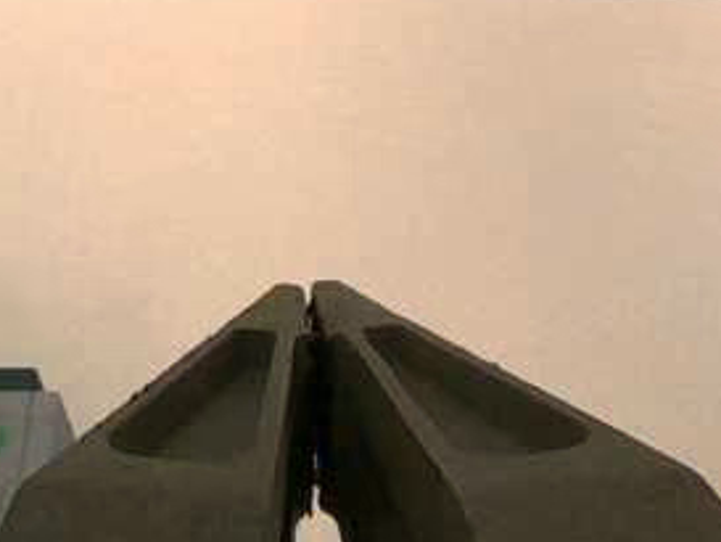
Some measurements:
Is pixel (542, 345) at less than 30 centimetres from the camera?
No.
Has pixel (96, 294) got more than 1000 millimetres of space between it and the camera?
No.
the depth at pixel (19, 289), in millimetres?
561 millimetres.
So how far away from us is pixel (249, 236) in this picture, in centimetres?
58.3 centimetres.
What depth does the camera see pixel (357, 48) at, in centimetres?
66.2 centimetres.
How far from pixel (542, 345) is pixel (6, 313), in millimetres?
261 millimetres.
